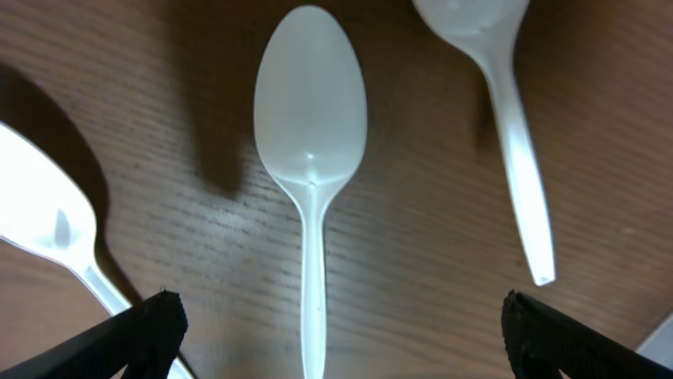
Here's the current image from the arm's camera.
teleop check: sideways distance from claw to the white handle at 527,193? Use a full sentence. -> The sideways correction needed to align the end effector with the white handle at 527,193 is 7.5 cm to the right.
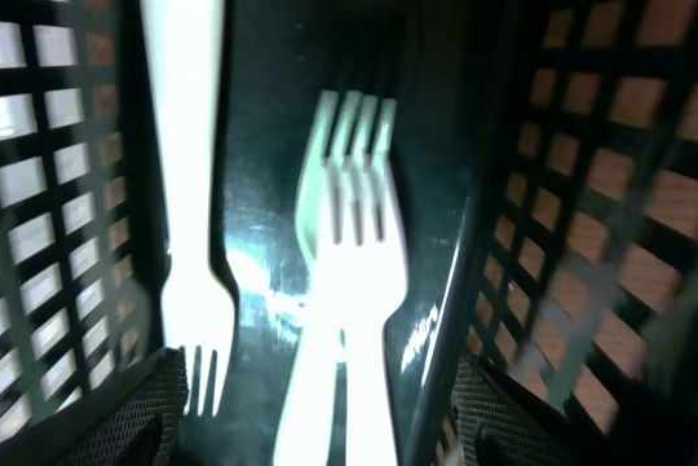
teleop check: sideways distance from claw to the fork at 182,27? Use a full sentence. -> The sideways correction needed to align the end effector with the fork at 182,27 is 3.8 cm to the left.
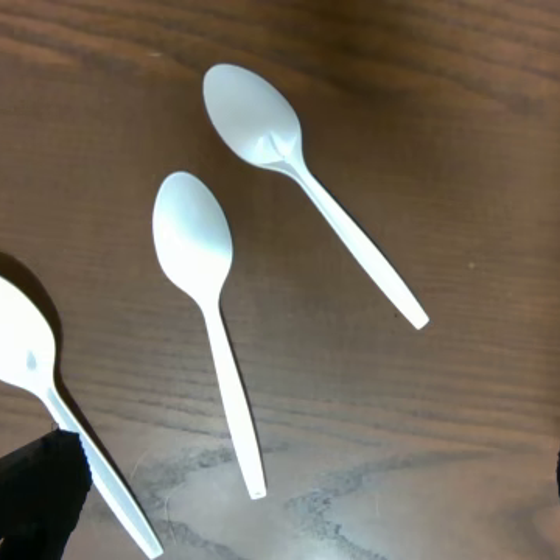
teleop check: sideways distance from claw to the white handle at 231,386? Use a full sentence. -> The sideways correction needed to align the end effector with the white handle at 231,386 is 4.3 cm to the left.
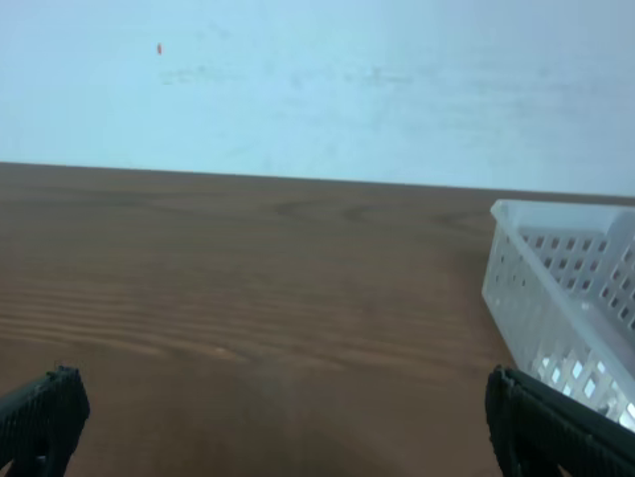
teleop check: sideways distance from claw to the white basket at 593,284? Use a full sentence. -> The sideways correction needed to align the end effector with the white basket at 593,284 is 28.3 cm to the right.
